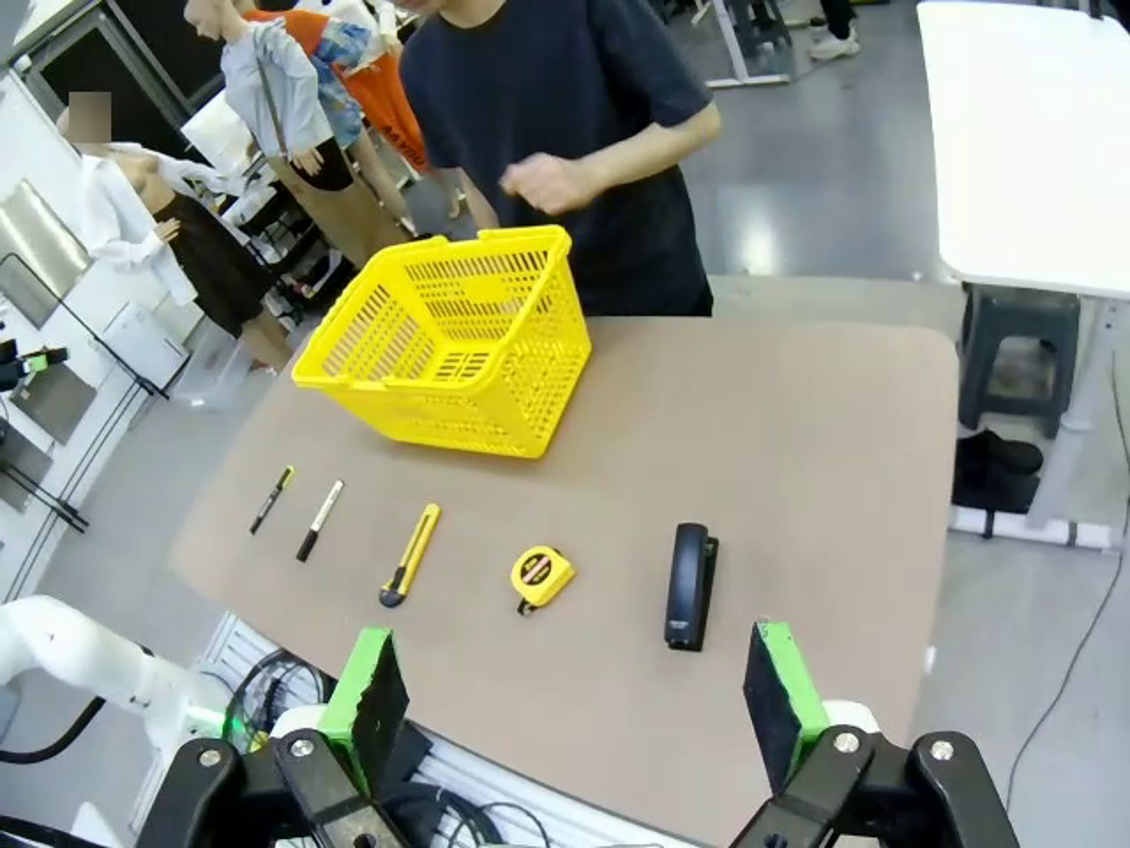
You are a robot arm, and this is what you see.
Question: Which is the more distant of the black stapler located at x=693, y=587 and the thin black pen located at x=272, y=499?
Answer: Farther: the thin black pen

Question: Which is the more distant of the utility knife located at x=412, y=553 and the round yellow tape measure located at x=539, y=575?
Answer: Farther: the utility knife

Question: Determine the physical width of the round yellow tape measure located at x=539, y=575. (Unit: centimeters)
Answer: It measures about 6.2 cm.

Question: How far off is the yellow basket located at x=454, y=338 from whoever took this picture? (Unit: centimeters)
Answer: Estimated at 99.5 cm.

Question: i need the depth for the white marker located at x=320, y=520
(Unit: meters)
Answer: Looks like 0.899 m.

